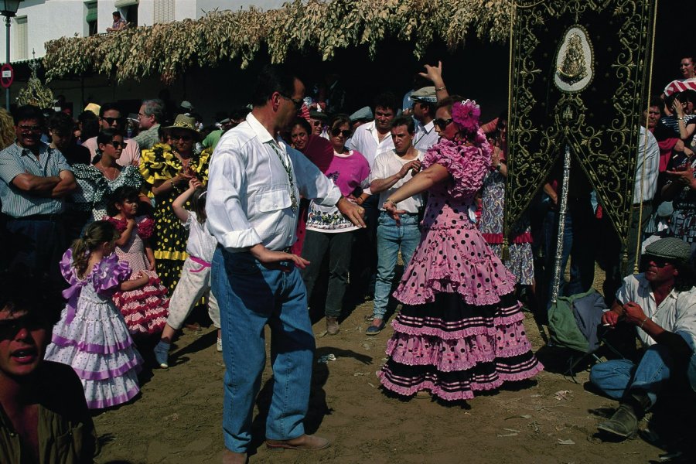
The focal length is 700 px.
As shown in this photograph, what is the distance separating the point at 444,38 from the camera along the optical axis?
29.7ft

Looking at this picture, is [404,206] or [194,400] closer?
[194,400]

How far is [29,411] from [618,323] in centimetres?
424

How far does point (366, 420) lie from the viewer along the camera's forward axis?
4855 millimetres

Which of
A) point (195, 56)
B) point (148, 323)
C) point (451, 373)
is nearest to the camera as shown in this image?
point (451, 373)

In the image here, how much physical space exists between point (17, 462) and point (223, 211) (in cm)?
160

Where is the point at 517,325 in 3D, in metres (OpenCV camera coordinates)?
(1.28, 0.71, 5.26)

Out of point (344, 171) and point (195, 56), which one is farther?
point (195, 56)

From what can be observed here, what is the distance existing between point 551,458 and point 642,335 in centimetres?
133

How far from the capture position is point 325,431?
470cm

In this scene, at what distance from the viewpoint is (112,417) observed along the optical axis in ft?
16.6

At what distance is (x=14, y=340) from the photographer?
2.58 metres

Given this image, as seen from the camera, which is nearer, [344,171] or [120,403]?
[120,403]

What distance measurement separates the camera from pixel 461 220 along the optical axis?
523 centimetres

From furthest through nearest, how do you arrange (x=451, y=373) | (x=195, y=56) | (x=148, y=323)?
(x=195, y=56) → (x=148, y=323) → (x=451, y=373)

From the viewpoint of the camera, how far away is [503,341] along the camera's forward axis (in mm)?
5203

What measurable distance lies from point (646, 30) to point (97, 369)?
4960 mm

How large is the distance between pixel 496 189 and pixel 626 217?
1.65 m

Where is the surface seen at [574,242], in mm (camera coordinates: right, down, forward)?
(2231, 103, 6902)

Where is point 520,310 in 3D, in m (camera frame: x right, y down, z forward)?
(1.32, 0.60, 5.37)

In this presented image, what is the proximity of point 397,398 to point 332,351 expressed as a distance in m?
1.25

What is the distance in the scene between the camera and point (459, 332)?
5023 millimetres

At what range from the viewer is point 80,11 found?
76.9 feet
